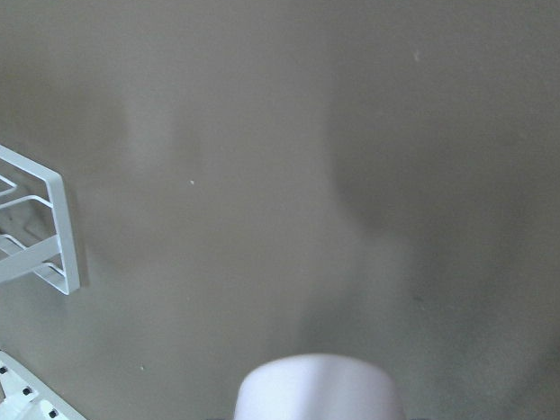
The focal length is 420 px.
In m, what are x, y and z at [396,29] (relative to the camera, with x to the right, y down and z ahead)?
(0.049, -0.076, 0.173)

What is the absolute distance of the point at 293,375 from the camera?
16.2 cm

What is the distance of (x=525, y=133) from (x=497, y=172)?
0.019m

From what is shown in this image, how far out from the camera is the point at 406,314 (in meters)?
0.230

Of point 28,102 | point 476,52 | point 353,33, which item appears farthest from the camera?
point 28,102

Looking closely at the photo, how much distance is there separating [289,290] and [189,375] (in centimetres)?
17.3

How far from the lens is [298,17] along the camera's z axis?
193 mm

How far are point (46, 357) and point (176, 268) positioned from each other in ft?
1.219

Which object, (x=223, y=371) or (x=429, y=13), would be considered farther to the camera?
(x=223, y=371)

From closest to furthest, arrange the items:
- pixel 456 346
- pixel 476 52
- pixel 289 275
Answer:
1. pixel 476 52
2. pixel 456 346
3. pixel 289 275

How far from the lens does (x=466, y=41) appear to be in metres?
0.162

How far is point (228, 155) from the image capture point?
0.249m

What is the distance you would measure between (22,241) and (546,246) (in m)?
0.480

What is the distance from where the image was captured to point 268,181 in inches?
9.49

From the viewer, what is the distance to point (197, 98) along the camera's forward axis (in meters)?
0.243

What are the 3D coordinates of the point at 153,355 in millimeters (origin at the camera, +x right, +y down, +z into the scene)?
(-122, 141, 402)

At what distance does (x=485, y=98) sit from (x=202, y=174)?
168 mm

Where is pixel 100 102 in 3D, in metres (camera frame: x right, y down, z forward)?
(-0.125, -0.075, 0.290)

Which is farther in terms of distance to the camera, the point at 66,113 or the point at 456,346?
the point at 66,113

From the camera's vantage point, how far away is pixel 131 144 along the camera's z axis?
0.955ft

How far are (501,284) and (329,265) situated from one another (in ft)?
0.294

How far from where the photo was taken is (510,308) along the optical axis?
0.647 ft

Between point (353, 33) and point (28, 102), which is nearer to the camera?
point (353, 33)
